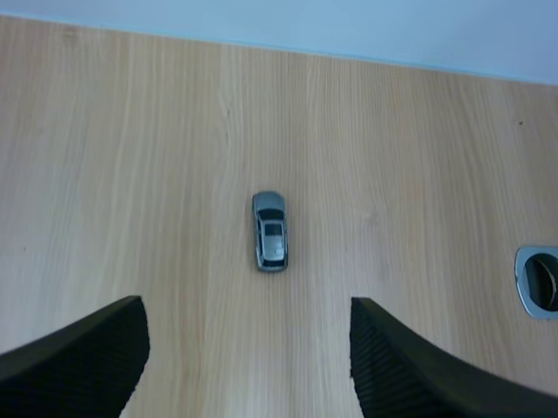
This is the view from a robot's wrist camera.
point [158, 332] or point [375, 60] farther away = point [375, 60]
Euclidean distance point [375, 60] to the car at [270, 231] (millimeters) = 221
sensor-to-car at [270, 231] distance (millimeters) = 289
distance from camera to point [468, 384] (millimeters) = 63
